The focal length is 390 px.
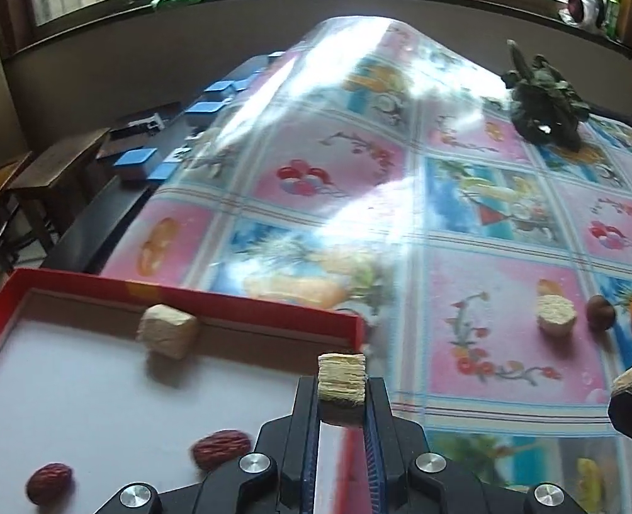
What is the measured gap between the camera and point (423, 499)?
64 millimetres

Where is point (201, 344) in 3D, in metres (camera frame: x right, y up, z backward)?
(-0.068, -0.050, -0.217)

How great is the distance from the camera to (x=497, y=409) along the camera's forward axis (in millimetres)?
190

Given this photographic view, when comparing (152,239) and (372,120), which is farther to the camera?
(372,120)

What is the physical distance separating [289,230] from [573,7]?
138.5cm

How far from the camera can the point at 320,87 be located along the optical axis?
0.405 meters

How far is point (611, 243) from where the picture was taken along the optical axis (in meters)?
0.290

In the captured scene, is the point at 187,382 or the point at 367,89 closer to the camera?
the point at 187,382

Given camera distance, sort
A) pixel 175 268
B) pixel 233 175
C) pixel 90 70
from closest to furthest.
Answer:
1. pixel 175 268
2. pixel 233 175
3. pixel 90 70

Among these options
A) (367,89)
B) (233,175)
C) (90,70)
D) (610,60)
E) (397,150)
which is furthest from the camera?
(90,70)

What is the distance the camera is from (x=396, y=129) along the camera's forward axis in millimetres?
399

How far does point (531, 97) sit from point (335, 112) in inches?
10.61

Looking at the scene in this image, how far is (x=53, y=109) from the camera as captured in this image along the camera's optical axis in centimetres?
138.2

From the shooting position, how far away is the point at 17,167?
1074mm

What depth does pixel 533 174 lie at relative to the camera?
1.218 feet

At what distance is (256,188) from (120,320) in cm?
15.5

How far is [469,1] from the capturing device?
997 mm

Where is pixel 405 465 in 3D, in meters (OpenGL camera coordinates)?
(0.019, -0.044, -0.073)

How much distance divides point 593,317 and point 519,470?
126 millimetres

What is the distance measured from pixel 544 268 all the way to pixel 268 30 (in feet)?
4.124

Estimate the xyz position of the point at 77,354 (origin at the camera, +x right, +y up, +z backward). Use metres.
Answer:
(-0.155, -0.058, -0.211)

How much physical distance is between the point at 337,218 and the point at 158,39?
4.417 feet

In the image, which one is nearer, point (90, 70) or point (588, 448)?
point (588, 448)
